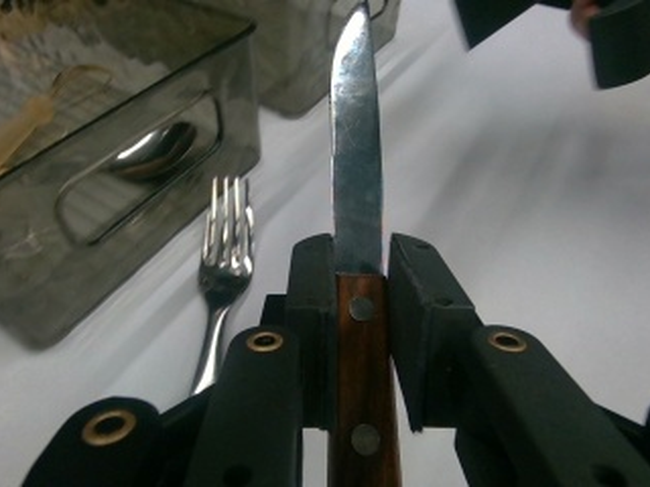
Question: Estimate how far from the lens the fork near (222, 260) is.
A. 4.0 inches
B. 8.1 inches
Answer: B

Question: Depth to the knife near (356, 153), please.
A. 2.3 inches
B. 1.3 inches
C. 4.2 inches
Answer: C

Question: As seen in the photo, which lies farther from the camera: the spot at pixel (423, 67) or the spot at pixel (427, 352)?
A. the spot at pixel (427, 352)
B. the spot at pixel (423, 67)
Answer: B

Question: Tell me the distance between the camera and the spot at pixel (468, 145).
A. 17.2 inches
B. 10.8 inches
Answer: B

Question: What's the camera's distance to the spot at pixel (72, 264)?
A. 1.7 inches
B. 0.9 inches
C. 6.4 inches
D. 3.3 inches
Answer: C

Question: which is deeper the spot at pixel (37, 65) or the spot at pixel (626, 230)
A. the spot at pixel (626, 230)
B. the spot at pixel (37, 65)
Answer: B

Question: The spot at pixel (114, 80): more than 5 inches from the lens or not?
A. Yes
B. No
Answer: A

